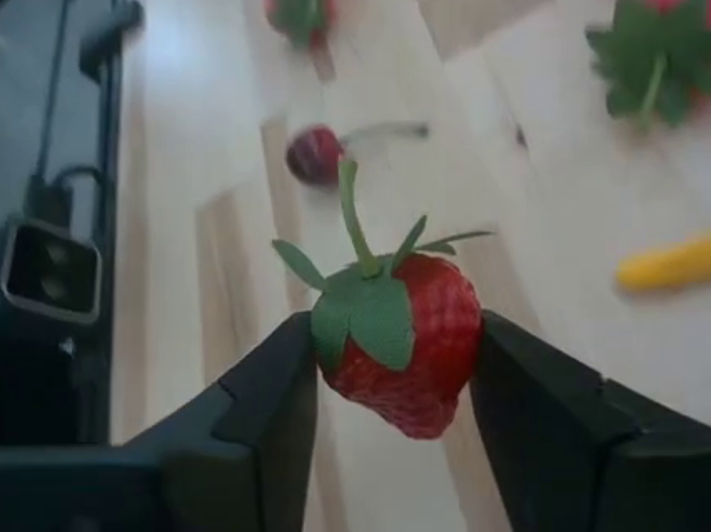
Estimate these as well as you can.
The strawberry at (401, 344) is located 2.1 centimeters from the end effector's fingertips.
